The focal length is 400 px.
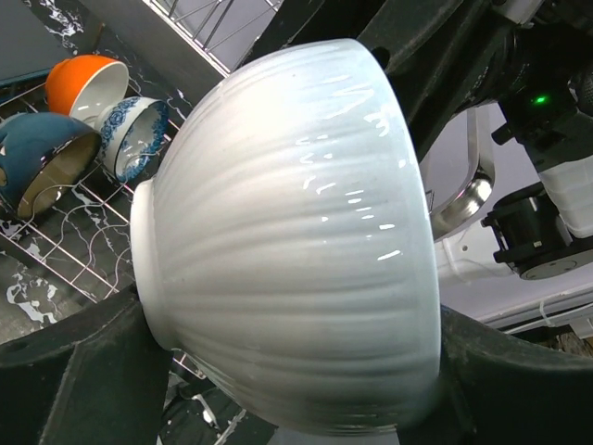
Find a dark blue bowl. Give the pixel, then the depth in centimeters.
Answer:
[39, 161], 36.8 centimeters

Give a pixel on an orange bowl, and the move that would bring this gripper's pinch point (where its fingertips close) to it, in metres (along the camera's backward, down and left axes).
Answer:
(83, 81), offset (-0.309, -0.184, 0.241)

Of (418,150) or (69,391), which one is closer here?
(69,391)

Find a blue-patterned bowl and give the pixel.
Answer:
[134,133]

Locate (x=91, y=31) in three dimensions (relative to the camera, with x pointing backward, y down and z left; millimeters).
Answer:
(-668, -324, 349)

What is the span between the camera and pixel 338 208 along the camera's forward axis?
2.94 inches

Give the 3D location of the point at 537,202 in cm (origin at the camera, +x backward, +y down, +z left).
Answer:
(-43.1, -2.1, -25.7)

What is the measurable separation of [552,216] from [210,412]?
0.462 meters

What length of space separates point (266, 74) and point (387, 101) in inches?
1.13

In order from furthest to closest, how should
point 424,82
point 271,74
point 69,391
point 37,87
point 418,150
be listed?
point 37,87 → point 418,150 → point 424,82 → point 271,74 → point 69,391

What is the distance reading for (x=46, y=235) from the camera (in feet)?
1.564

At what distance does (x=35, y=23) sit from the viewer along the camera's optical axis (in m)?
0.554

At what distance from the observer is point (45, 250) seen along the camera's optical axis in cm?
46.8

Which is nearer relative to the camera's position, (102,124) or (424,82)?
(424,82)

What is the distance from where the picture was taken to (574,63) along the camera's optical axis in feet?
0.692

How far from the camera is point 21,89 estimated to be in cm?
51.8

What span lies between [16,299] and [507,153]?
725 millimetres

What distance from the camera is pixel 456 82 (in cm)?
15.0

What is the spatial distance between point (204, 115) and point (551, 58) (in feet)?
0.684

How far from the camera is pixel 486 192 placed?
0.961 ft
